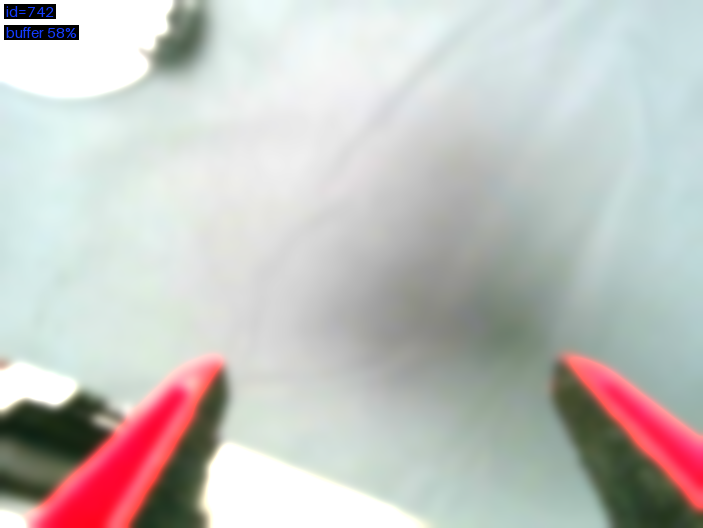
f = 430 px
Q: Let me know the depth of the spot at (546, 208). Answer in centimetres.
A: 21.1 cm
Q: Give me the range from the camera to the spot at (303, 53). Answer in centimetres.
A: 18.8 cm
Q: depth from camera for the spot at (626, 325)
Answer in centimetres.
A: 23.3 cm
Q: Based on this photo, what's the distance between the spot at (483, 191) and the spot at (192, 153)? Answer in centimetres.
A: 14.4 cm
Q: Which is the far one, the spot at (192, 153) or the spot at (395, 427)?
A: the spot at (395, 427)
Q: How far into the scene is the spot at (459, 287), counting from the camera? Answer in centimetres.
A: 22.9 cm
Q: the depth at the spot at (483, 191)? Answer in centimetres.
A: 20.9 cm
